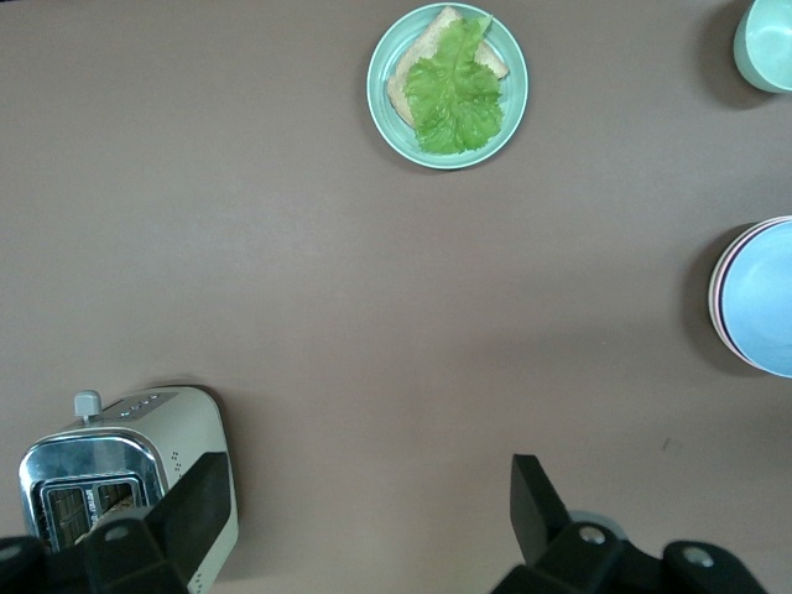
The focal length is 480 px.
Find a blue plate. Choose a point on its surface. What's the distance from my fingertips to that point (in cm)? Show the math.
Where the fingertips would meet: pixel (369, 483), depth ≈ 16.4 cm
Blue plate: pixel (757, 285), depth ≈ 62.0 cm
Ahead = object depth - fingertip depth = 62.0 - 16.4 = 45.6 cm
Right of the fingertips ≈ 47.8 cm
Down from the fingertips ≈ -8.5 cm
Distance = sqrt(ahead^2 + right^2 + down^2) = sqrt(45.6^2 + 47.8^2 + (-8.5)^2) = 66.6 cm
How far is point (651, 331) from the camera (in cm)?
64.6
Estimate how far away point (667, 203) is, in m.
0.63
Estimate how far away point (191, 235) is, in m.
0.64
